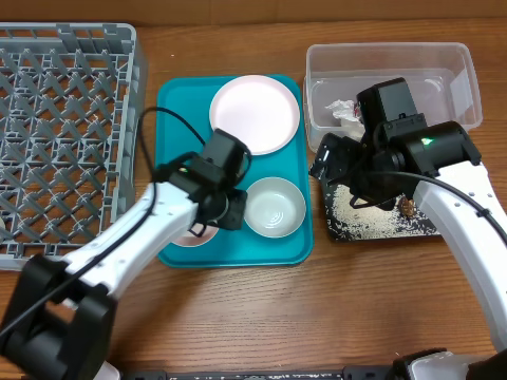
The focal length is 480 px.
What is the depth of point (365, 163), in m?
0.638
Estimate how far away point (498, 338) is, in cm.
43.3
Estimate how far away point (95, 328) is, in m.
0.418
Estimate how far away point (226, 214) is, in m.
0.761
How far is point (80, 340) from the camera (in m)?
0.424
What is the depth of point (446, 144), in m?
0.505
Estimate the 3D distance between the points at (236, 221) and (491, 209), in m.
0.377
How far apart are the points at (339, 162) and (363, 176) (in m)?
0.048
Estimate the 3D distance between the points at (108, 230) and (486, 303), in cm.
37.4
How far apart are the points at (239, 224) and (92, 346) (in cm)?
36.2
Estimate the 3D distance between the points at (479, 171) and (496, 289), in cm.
12.2
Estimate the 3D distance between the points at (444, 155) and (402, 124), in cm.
8.3
